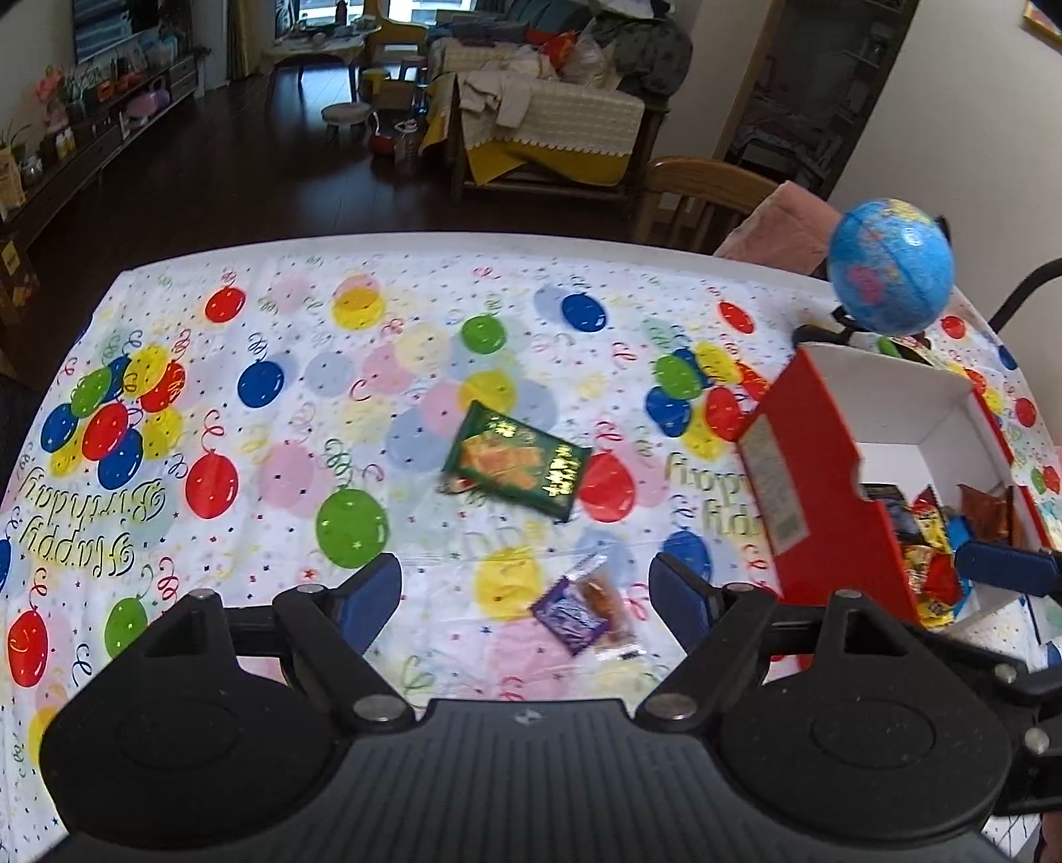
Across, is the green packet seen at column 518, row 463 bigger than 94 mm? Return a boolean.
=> false
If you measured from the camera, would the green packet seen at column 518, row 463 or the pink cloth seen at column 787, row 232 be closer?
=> I'd say the green packet.
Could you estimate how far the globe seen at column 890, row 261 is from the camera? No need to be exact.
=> Maybe 325 mm.
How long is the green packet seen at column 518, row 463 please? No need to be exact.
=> Best guess, 82 mm.
